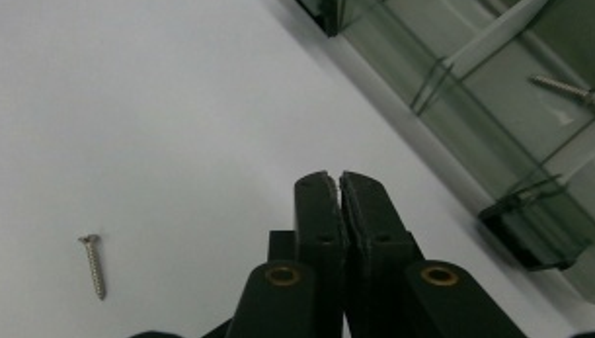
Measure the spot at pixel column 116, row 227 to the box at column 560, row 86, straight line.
Roughly 0.182 meters in a straight line.
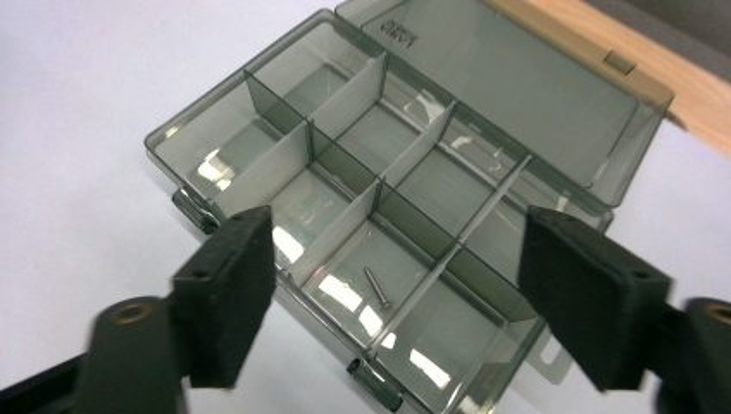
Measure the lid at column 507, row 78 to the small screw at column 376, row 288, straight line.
Roughly 0.171 meters in a straight line.
